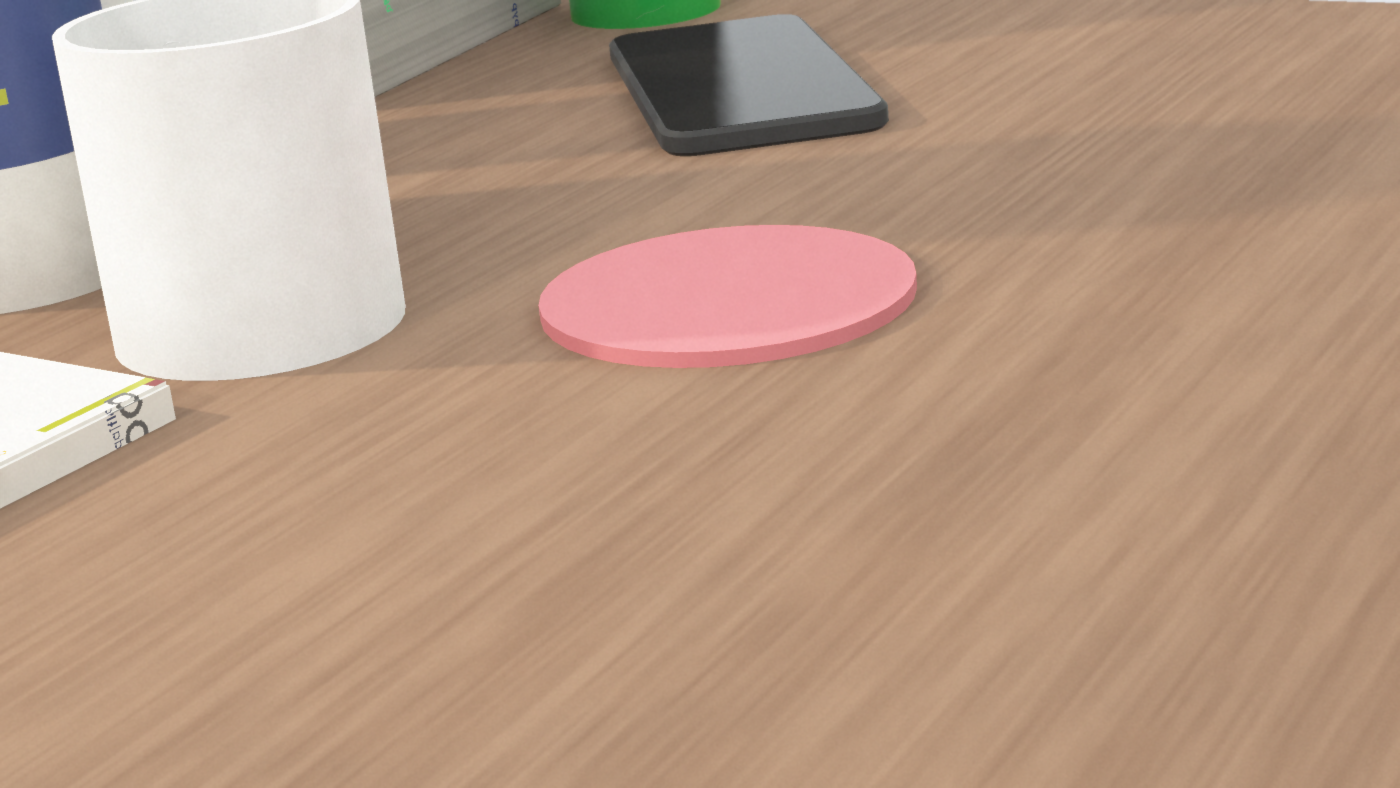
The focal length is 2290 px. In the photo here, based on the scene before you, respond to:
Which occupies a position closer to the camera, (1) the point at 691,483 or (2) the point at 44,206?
(1) the point at 691,483

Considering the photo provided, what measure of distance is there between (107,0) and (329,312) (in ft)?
0.675

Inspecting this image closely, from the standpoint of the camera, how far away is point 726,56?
801mm

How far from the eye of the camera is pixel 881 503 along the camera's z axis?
18.20 inches

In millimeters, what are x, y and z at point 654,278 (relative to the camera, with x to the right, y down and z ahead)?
(-12, -30, 595)

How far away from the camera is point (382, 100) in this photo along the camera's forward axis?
82.3 cm

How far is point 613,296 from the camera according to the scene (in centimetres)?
58.5

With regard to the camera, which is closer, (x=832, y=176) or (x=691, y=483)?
(x=691, y=483)

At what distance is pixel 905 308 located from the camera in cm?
56.7

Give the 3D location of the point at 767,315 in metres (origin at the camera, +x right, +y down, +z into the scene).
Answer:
(0.017, -0.019, 0.561)

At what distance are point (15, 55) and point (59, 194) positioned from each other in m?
0.040

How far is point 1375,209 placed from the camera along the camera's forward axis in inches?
23.84

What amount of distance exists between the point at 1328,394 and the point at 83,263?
0.342 metres

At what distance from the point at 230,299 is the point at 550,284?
0.282 ft

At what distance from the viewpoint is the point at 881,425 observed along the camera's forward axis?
500mm

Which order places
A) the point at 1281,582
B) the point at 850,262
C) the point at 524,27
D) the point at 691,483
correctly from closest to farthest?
the point at 1281,582
the point at 691,483
the point at 850,262
the point at 524,27

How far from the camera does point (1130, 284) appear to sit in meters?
0.569
